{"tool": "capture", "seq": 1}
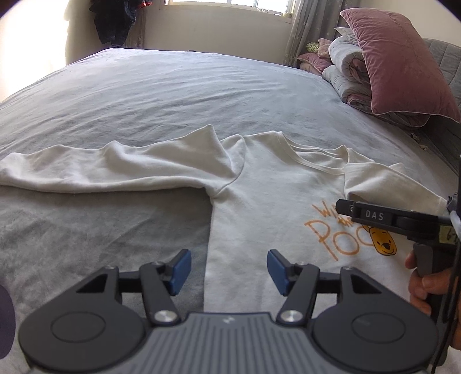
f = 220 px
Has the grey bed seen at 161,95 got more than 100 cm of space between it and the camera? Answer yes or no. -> no
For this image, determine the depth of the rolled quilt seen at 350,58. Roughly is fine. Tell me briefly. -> I'd say 64 cm.
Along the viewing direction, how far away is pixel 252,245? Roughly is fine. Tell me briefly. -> Around 19 cm.
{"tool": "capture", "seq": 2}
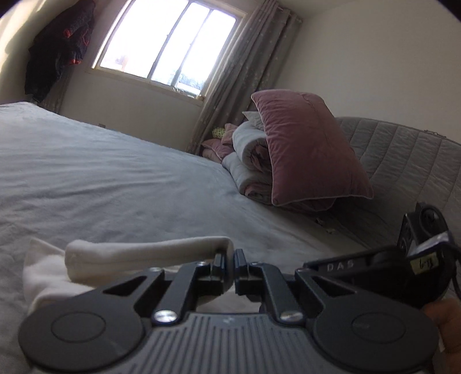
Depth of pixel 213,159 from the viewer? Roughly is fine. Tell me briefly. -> The depth is 182 cm.
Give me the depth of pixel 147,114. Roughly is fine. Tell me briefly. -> I'd say 203 cm.
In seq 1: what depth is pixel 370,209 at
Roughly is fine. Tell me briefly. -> I'd estimate 16 cm.
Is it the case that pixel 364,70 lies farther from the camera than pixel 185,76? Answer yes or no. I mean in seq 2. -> no
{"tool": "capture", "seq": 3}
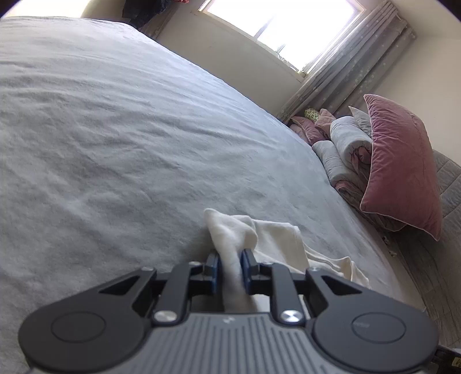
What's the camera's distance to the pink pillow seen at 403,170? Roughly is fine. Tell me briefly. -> That's 57 cm.
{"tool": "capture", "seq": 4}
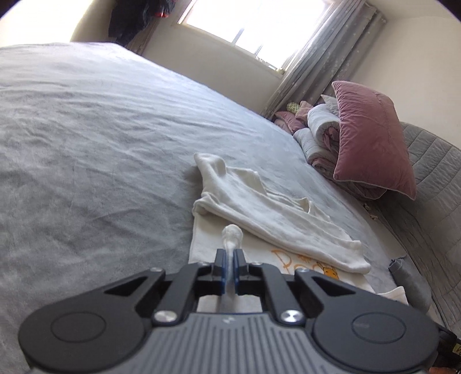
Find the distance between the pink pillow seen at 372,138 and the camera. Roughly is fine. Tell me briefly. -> It's roughly 72 cm from the lens.
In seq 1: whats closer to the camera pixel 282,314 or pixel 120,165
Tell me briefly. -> I'd say pixel 282,314.
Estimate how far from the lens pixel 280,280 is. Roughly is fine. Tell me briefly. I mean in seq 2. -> Estimated at 9 cm.
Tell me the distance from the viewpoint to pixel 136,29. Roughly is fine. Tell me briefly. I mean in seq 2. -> 165 cm from the camera.
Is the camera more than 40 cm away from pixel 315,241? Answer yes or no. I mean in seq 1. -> no
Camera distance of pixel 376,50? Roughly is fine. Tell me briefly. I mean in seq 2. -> 97 cm or so.
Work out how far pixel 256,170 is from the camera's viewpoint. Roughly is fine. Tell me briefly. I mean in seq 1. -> The camera is 28 cm from pixel 256,170.
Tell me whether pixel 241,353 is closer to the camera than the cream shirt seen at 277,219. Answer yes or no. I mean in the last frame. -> yes
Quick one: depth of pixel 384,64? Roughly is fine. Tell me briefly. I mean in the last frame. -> About 145 cm.
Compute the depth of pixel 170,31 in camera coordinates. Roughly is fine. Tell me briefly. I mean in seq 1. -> I'd estimate 173 cm.
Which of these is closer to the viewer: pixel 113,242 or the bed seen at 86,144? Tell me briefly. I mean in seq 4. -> I'd say pixel 113,242.
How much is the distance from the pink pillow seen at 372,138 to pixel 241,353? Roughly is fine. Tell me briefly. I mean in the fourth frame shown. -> ~94 cm
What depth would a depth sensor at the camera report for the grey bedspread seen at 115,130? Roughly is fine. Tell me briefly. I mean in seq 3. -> About 20 cm.
